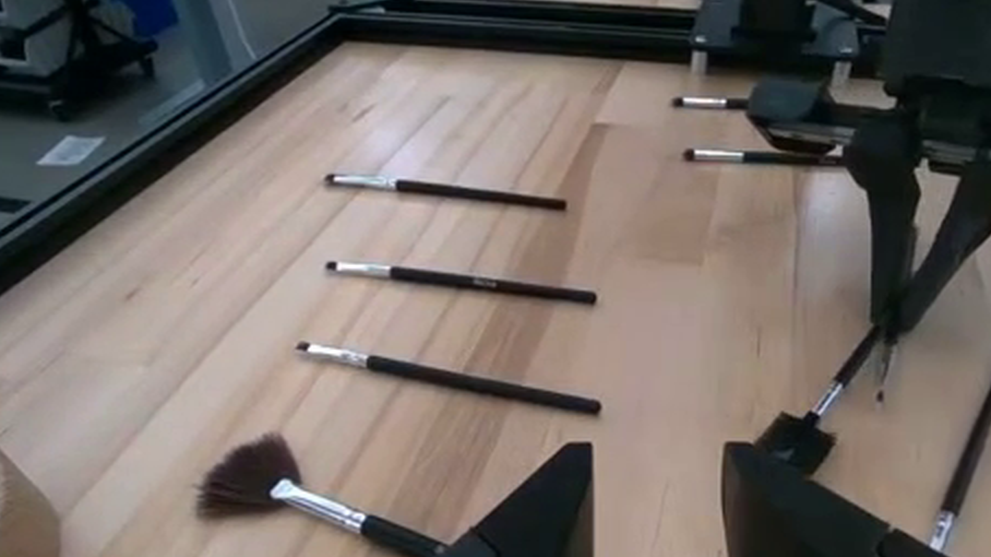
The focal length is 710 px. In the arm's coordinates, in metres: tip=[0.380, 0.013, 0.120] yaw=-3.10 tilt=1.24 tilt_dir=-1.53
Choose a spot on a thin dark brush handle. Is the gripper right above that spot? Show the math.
Thin dark brush handle: pixel (404, 370)
Going straight down, the gripper lands: below the image
Offset right in the image ≈ -0.093 m
Offset up in the image ≈ 0.158 m
Image right, in the arm's axes = (cos(yaw), sin(yaw)) = (cos(-3.10), sin(-3.10)) = (-0.999, -0.042)
Image up, in the arm's axes = (-sin(yaw), cos(yaw)) = (0.042, -0.999)
Move = offset right · image right + offset up · image up = -0.093 · (-0.999, -0.042) + 0.158 · (0.042, -0.999) = (0.100, -0.154) m
Target = tip + move = (0.380, 0.013) + (0.100, -0.154) = (0.480, -0.141) m
Length of the move = √(0.100² + (-0.154)²) = 0.184 m
Lined up (within 0.02 m)? 0.184 ≥ 0.02, so no
